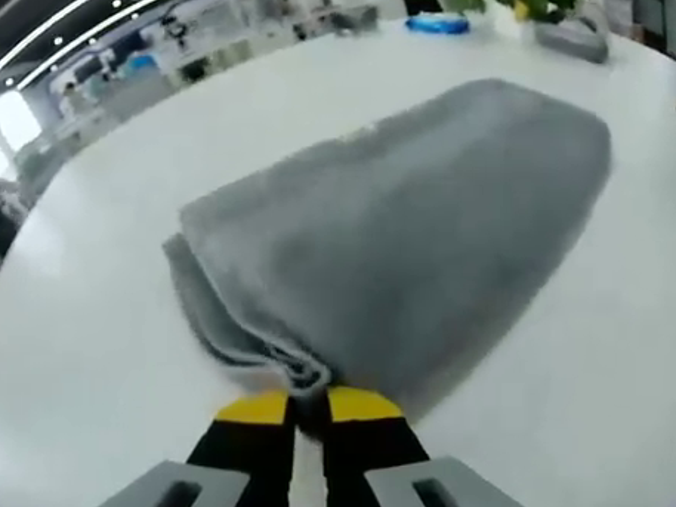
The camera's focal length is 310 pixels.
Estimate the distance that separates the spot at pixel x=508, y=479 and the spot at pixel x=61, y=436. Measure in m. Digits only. 0.262
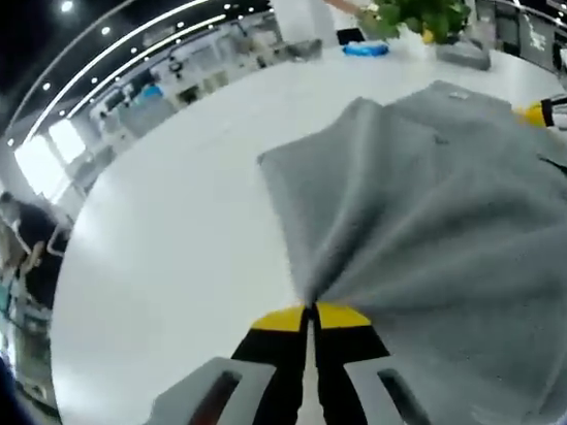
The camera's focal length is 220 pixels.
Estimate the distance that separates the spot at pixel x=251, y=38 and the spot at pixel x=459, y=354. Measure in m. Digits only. 3.691
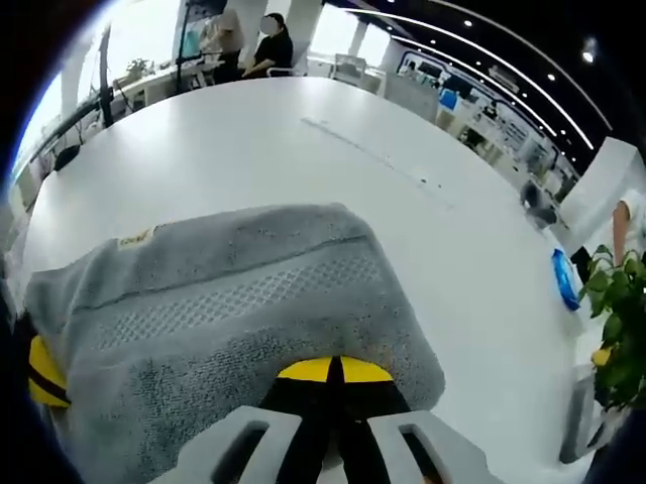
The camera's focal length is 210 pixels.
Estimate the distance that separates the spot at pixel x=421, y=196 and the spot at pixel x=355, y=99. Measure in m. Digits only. 0.472
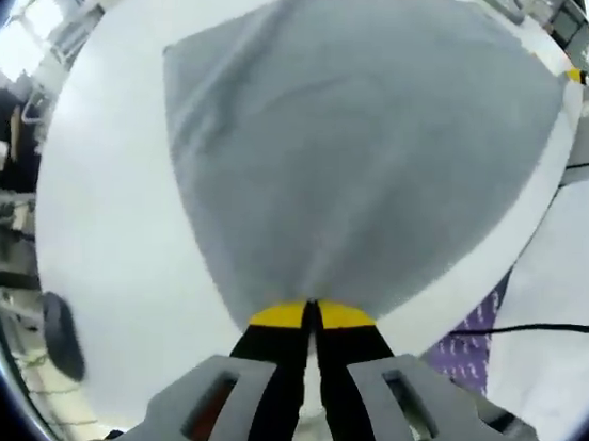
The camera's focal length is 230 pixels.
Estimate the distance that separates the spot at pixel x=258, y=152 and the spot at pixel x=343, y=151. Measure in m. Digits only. 0.060
